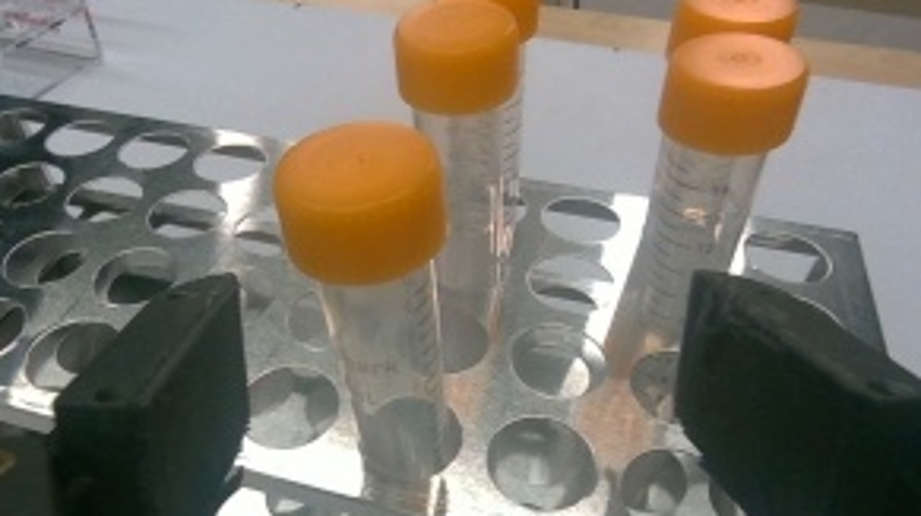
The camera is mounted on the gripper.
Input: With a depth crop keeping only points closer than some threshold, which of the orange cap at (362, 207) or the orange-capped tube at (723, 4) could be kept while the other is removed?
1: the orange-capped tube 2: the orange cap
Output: 2
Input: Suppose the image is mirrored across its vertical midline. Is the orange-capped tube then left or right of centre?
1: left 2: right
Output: 1
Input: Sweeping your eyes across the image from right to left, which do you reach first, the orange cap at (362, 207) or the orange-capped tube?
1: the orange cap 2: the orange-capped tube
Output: 2
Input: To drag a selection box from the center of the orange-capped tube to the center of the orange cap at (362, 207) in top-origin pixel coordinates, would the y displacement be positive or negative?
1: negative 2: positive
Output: 2
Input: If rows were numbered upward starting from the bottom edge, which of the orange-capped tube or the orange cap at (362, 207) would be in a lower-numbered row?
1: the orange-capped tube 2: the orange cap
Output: 2
